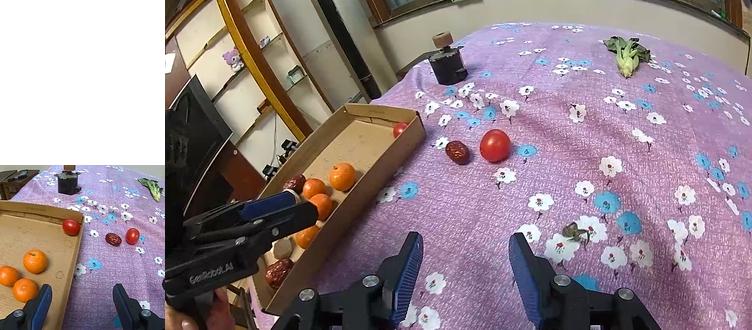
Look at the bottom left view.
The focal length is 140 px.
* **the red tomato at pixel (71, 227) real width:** 1.4 in
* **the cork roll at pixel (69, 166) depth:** 12.2 in
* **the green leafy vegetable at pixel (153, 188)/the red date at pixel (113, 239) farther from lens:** the green leafy vegetable
